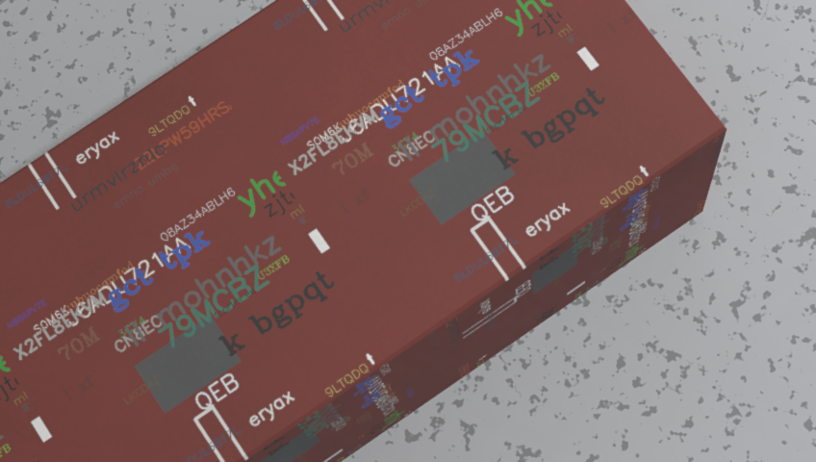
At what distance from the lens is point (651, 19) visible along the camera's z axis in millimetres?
453

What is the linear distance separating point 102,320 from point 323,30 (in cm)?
8.0

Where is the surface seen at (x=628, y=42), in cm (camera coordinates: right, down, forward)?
(4.8, -4.1, 38.2)

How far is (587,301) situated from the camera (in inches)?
17.13

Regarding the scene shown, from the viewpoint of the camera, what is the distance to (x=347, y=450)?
1.386ft

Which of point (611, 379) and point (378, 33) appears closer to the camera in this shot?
point (378, 33)

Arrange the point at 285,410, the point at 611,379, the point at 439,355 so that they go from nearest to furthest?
the point at 285,410, the point at 439,355, the point at 611,379

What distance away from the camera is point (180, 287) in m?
0.376

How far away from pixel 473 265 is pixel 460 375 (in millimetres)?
63

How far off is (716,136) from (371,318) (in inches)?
3.26

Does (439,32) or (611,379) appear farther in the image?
(611,379)

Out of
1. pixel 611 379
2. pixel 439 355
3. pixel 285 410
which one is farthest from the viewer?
pixel 611 379

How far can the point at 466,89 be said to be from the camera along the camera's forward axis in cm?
38.2

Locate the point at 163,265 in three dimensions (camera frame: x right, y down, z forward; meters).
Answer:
(-0.052, 0.007, 0.377)

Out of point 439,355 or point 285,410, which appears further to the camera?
point 439,355

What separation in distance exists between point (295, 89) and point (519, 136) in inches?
1.97

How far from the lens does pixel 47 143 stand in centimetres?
45.7

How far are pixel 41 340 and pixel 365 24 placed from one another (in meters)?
0.098

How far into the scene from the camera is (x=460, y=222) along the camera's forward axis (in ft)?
1.229

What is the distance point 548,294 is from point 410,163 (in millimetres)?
53

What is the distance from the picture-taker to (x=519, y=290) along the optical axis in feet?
1.268

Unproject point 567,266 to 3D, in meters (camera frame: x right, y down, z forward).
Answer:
(0.036, 0.008, 0.396)

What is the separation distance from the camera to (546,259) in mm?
377
